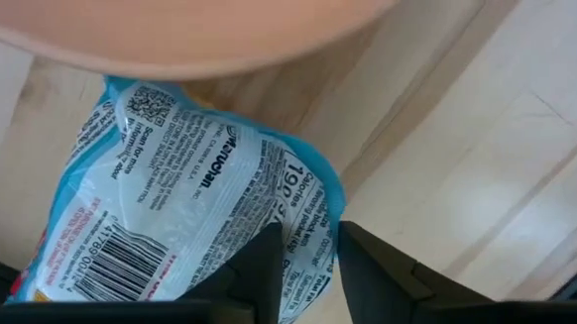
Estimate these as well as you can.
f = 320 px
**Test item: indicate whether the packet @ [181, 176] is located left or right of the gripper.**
left

